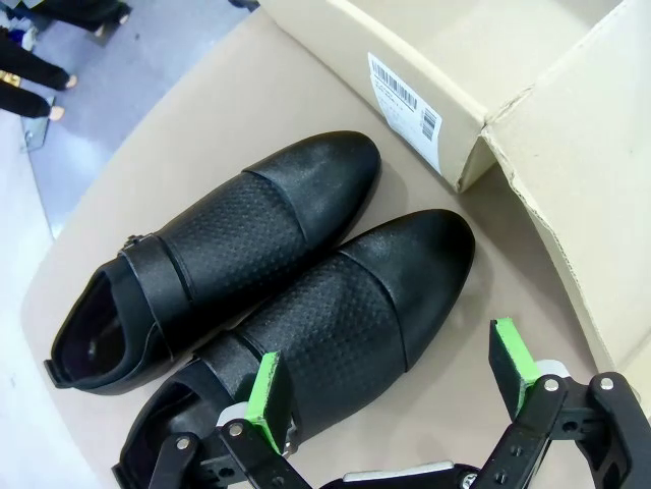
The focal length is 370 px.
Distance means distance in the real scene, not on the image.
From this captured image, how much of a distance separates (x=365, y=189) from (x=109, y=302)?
6.80 inches

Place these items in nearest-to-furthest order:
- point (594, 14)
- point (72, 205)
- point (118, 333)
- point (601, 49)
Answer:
point (601, 49), point (118, 333), point (594, 14), point (72, 205)

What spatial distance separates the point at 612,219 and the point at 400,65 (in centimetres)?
11.3

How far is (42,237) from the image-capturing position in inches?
64.28

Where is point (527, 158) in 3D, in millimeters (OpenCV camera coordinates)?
(72, -33, 117)

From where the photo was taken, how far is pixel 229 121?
28.7 centimetres

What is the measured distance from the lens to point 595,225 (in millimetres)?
121

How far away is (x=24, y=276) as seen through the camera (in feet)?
5.403

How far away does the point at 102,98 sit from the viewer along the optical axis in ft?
5.191

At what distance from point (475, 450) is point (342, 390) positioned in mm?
119

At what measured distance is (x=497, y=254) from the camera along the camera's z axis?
0.229 metres

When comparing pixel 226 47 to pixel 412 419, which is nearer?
pixel 412 419

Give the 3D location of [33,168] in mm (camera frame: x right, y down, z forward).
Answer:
(-1832, -508, 1737)

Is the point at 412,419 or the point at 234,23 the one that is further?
the point at 234,23

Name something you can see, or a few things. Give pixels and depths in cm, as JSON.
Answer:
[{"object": "shoes", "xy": [265, 276], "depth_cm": 21.1}, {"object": "barcode label", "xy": [405, 97], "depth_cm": 16.7}, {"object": "box", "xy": [427, 62], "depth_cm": 12.8}]

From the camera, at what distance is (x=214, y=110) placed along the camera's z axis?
0.292 metres

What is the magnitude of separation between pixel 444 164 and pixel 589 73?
9.7 centimetres

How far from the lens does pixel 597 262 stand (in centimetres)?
12.4
